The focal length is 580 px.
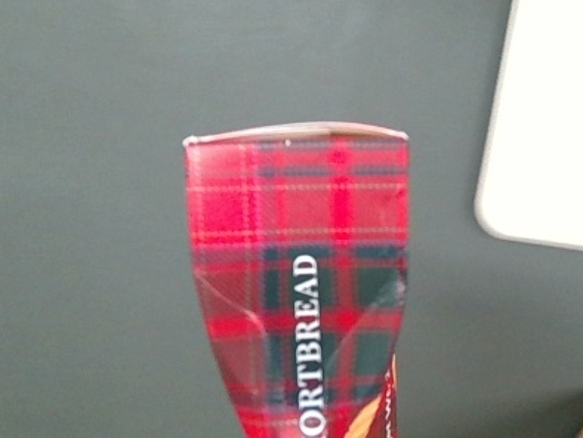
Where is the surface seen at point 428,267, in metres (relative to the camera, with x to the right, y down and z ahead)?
(0.137, 0.048, 0.560)

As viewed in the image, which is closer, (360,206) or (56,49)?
(360,206)

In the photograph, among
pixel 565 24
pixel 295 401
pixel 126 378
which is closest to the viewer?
pixel 295 401

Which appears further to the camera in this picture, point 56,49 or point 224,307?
point 56,49

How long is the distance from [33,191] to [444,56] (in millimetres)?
420

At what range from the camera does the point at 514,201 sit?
536 mm

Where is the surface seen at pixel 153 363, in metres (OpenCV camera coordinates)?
(-0.145, 0.154, 0.617)

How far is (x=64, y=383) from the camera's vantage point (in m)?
0.635

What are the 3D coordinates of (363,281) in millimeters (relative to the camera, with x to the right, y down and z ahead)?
(13, 11, 100)

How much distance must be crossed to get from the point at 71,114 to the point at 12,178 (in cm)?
9.0

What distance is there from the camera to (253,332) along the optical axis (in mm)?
97

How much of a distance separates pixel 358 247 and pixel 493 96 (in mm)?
476

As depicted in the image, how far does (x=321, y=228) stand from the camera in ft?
0.323

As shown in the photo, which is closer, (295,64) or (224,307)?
(224,307)

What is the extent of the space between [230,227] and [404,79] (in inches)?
18.55

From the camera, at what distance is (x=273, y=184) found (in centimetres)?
9.9

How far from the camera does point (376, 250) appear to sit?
100 mm

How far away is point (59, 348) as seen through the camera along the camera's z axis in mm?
629

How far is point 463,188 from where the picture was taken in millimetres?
543

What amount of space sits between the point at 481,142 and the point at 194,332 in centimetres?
34.6

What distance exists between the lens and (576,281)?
54.1cm

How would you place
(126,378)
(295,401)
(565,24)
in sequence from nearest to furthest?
(295,401), (565,24), (126,378)

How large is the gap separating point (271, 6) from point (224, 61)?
0.066 metres
